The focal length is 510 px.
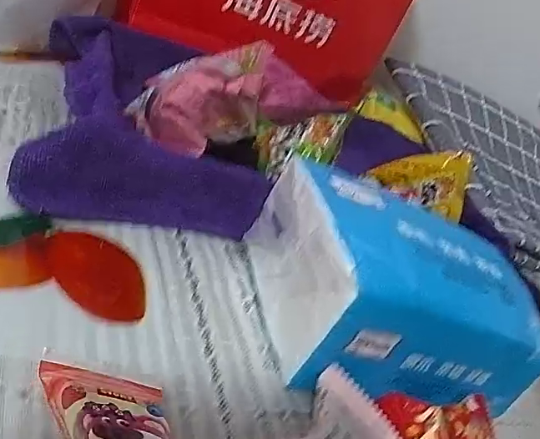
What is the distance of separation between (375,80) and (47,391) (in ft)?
1.778

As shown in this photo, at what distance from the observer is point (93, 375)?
0.126 meters

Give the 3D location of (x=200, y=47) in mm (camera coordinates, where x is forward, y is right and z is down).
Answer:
(410, -49, -145)

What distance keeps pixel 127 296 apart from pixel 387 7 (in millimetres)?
372

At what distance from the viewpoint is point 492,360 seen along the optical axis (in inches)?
8.73

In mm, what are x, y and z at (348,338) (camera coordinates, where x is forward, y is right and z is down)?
(183, 29, 42)

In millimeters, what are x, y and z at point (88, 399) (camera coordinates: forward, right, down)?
(114, -44, 44)

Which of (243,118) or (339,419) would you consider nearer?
(339,419)

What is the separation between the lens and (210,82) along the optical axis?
26.6cm

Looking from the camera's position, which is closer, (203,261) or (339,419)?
(339,419)

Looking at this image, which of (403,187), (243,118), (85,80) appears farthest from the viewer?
(403,187)

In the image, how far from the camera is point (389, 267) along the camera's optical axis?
19.1 centimetres

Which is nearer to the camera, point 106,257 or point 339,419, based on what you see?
point 339,419

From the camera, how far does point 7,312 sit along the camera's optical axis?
156 mm

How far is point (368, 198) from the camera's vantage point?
9.01 inches

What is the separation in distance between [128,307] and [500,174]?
547 mm

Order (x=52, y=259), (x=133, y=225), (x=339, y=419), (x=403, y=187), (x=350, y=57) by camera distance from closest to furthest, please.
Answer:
(x=339, y=419) → (x=52, y=259) → (x=133, y=225) → (x=403, y=187) → (x=350, y=57)

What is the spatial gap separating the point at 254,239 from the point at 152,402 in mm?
132

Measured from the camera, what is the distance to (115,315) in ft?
0.592

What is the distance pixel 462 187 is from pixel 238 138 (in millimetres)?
208

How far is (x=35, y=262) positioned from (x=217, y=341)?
7.8 cm

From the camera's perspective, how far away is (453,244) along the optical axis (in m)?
0.244

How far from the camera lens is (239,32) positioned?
41.5 cm
